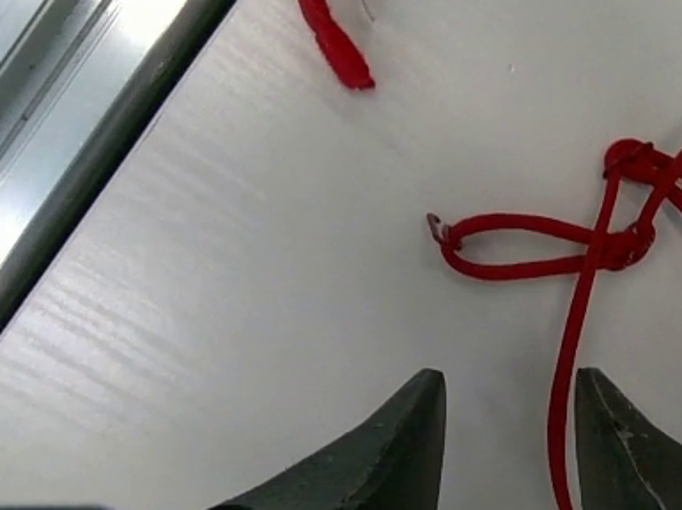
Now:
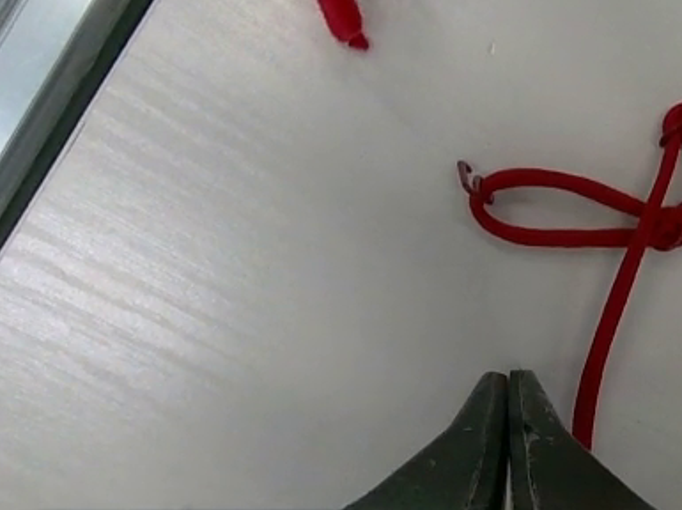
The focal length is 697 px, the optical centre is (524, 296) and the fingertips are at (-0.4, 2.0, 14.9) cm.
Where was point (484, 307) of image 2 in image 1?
[457, 334]
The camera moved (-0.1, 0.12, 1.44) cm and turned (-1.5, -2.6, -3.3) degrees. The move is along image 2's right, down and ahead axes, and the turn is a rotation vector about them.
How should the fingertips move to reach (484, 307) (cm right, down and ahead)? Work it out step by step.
In image 1: (457, 334)
Lens distortion: small
Without the rotation = (457, 334) rotated by (1.5, 2.6, 3.3) degrees = (487, 313)
Parallax in y = 313 - 307 = 6 px, too small to triangulate
Depth by eye ≈ 14.7 cm
Right of the camera = (x - centre x) · depth / focal length = (484 - 524) · 14.7 / 697 = -0.8 cm
Down from the camera = (y - centre y) · depth / focal length = (307 - 296) · 14.7 / 697 = 0.2 cm
From the fingertips = (right, down, depth) - fingertips = (-0.8, 0.2, 14.7) - (-0.4, 2.0, 14.9) = (-0.4, -1.8, -0.2) cm
Would closing now pinch that exact spot? maybe
